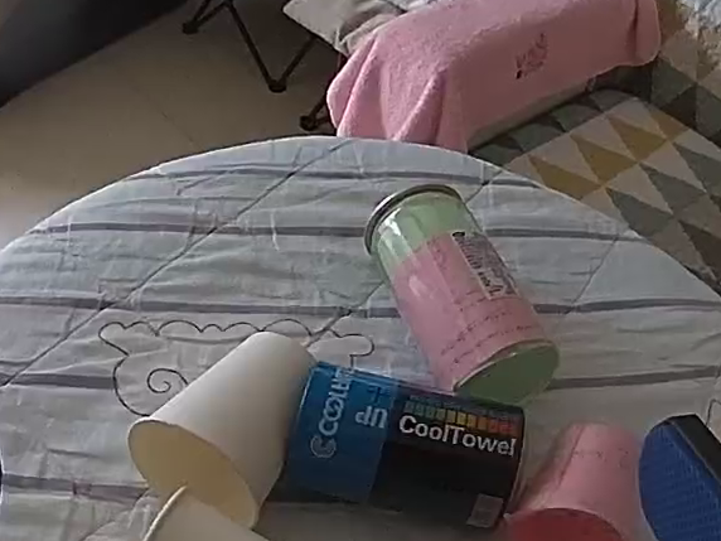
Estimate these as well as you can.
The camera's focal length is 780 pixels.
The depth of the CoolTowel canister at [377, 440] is 13.4 inches.
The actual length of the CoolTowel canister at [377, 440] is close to 4.1 inches.
